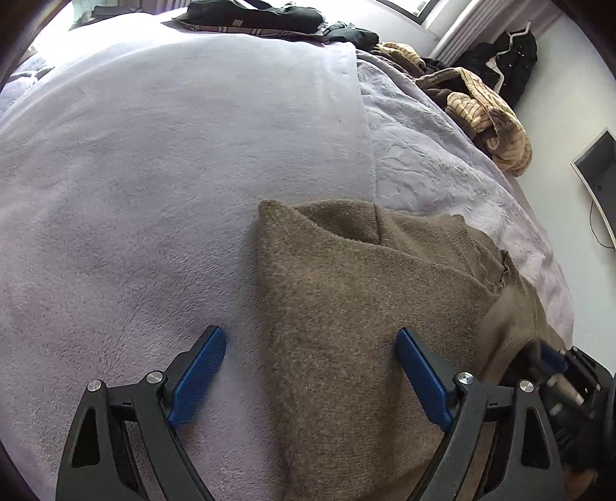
| distance between the brown knit sweater at pixel (346, 289) and the spot at (134, 346) | 4.3 in |
| est. distance the spot at (343, 117) to the lilac blanket at pixel (153, 173) | 8.0 in |
| the brown knit sweater at pixel (346, 289) distance from lens | 4.9 in |
| the spot at (143, 222) to the spot at (213, 185) straight line | 1.8 in |
